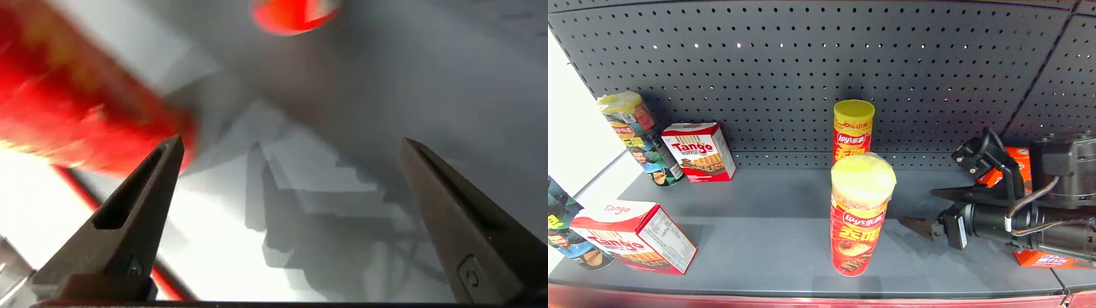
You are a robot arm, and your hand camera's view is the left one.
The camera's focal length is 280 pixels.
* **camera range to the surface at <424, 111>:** 212 mm.
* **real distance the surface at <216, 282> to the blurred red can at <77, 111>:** 144 mm.
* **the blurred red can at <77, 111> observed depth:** 106 mm.
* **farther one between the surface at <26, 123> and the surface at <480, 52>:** The surface at <480, 52>.
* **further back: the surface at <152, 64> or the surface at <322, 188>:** The surface at <152, 64>.
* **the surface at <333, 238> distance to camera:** 195 mm.
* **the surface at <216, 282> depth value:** 196 mm.
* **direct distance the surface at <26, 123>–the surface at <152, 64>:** 171 mm.
